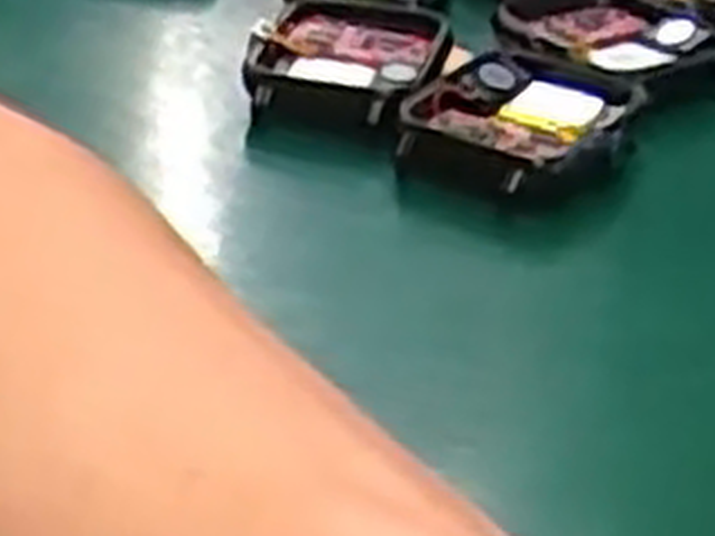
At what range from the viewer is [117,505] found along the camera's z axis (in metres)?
0.123

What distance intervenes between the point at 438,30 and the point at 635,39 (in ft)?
0.139

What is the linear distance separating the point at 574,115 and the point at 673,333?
6.7 cm

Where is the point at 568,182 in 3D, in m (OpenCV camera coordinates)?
(0.038, -0.016, 0.301)

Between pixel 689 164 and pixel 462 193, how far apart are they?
0.169 ft

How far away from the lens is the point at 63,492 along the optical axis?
12.6cm

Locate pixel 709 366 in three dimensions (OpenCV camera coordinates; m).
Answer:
(0.056, 0.016, 0.261)

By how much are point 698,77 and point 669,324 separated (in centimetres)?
8.4

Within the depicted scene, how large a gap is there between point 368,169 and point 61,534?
0.657 feet

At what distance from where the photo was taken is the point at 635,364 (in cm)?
26.3

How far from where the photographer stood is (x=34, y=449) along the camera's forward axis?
0.131m

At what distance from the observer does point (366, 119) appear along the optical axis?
0.317 m

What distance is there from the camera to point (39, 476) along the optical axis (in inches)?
5.05

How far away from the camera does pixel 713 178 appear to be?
32.0 cm

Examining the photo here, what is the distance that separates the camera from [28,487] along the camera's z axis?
0.419ft

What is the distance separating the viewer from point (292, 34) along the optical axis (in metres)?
0.341

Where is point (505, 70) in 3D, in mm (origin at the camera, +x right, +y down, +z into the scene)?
(29, -39, 327)
